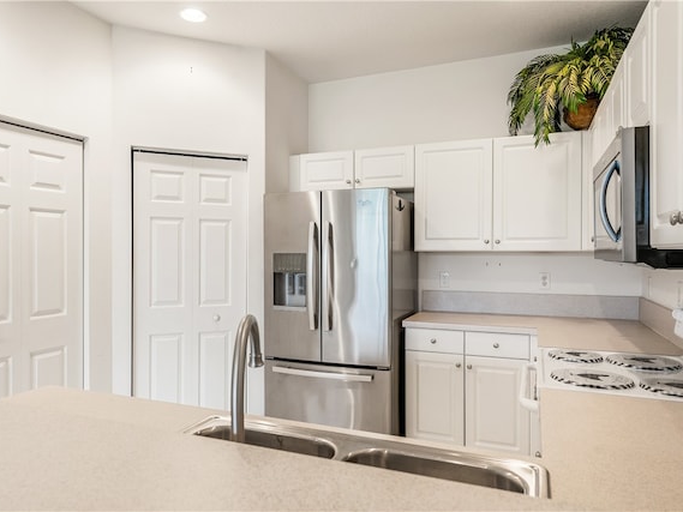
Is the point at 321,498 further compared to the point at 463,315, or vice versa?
the point at 463,315

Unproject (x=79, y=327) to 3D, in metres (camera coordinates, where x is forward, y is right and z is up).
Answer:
(2.72, -1.51, -0.42)

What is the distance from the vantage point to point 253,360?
42.0 inches

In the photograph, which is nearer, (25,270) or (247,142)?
(25,270)

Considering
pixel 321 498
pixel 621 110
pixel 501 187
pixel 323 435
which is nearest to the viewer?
pixel 321 498

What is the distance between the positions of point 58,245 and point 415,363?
2.14 m

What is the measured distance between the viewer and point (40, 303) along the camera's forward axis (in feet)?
8.25

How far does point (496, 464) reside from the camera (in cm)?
103

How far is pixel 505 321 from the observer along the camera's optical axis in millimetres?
2821

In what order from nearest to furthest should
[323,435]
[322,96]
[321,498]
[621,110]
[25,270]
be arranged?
[321,498]
[323,435]
[621,110]
[25,270]
[322,96]

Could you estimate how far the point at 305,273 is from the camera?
2912 millimetres

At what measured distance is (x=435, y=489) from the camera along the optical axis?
0.55 m

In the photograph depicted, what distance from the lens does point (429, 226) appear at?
3070 millimetres

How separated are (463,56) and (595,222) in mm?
1781

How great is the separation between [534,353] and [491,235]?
75 cm

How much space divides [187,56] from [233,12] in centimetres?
53

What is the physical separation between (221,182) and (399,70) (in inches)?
61.1

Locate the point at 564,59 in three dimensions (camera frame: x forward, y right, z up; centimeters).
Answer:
(270, 127, 112)

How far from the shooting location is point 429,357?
2.80 metres

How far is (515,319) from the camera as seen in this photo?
2.92 m

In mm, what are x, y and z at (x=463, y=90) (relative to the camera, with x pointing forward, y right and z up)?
(3348, 863, 1168)

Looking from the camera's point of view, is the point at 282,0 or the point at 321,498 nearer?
the point at 321,498

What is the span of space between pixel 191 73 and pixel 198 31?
26cm
